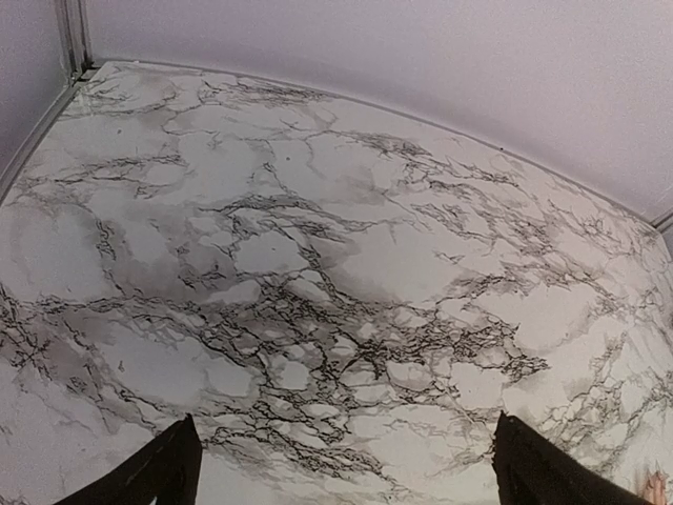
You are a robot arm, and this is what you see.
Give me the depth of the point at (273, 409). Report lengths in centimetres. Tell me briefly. The depth is 22.2 cm.
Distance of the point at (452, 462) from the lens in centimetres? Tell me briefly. It's roughly 23.6 cm from the lens.
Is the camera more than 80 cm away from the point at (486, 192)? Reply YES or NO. NO
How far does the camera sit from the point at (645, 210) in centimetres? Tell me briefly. I'd say 60.8 cm.
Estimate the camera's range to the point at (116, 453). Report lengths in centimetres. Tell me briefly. The depth is 17.3 cm.
